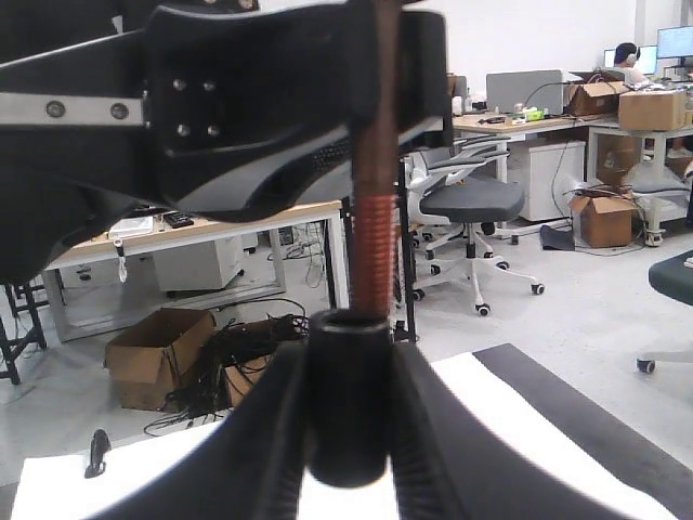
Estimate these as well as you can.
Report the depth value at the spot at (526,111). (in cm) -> 334
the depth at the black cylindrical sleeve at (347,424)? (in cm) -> 10
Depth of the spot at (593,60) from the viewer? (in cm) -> 462
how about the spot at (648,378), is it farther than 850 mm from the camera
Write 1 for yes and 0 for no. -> 1
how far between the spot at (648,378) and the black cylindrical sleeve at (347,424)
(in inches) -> 81
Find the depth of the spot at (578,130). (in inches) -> 130
